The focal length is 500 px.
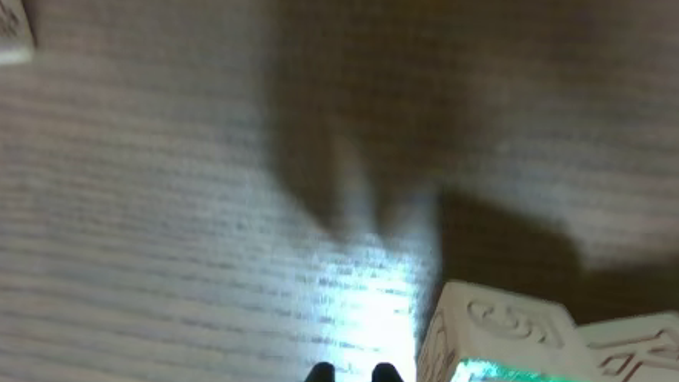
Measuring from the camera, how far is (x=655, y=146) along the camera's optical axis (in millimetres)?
106

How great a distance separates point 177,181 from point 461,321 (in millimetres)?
73

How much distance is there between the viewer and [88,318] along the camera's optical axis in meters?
0.134

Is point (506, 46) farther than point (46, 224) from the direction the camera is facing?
No

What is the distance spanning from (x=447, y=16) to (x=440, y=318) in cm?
6.6

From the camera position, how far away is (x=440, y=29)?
0.104 meters

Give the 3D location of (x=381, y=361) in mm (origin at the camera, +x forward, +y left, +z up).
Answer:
(129, -11, -45)

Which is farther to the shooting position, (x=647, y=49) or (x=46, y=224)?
(x=46, y=224)

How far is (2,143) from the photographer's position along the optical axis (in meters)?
0.121

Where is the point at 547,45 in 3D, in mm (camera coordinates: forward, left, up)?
(102, -42, 30)

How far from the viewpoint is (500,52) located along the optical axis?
0.104 metres

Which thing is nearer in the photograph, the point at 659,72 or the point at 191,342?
the point at 659,72

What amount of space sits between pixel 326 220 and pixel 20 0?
0.082m

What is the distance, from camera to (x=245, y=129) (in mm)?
114

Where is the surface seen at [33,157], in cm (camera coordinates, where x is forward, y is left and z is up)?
(12.2, 7.4, 0.8)

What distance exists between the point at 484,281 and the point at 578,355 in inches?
1.06

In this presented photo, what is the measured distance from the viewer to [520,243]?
0.378 ft

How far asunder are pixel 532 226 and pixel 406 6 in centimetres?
5.6

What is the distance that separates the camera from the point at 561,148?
0.108 meters

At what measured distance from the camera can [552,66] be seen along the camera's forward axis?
103 millimetres
